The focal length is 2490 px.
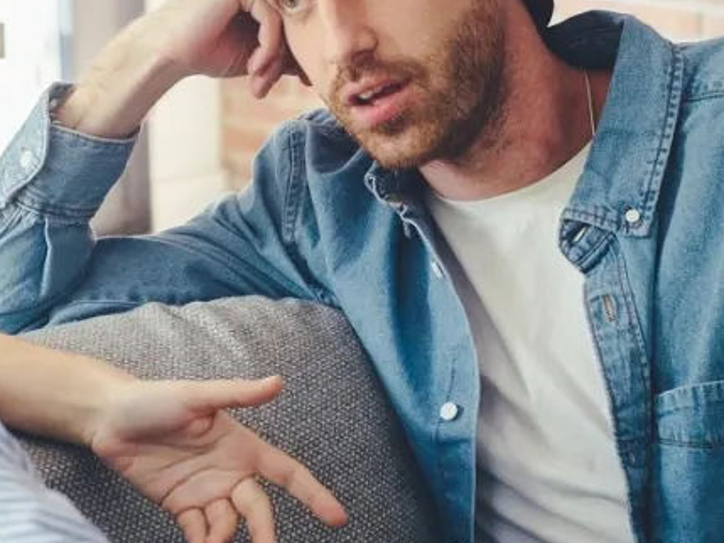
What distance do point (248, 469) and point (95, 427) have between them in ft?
0.34

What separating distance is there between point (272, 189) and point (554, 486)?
0.35 m

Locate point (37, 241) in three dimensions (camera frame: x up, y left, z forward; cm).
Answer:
(2, 25, 189)

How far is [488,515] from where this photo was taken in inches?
72.4

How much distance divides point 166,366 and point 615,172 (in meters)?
0.35

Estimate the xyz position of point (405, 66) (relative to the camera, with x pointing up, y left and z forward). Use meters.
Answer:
(0.15, -0.03, 1.85)

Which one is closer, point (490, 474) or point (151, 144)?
point (490, 474)

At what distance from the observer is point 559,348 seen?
182 cm

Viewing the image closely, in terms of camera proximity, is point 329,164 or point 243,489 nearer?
point 243,489

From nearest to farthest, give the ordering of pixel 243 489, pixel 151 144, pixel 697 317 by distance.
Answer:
pixel 243 489 → pixel 697 317 → pixel 151 144

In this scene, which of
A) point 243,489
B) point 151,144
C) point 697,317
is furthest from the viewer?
point 151,144

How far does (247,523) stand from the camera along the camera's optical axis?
5.06 feet

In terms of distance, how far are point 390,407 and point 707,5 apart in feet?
9.40

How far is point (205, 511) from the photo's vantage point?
1.46 meters

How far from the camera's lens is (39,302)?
6.20 ft

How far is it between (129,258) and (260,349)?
0.19m

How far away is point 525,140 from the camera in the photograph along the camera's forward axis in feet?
6.22

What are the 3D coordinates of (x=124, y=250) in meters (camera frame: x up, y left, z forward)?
(0.02, 0.19, 1.94)

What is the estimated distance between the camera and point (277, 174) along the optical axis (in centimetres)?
197

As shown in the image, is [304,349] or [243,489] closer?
[243,489]

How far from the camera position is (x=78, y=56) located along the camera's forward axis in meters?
5.00

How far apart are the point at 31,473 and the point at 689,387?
74 cm

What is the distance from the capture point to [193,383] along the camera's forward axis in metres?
1.44
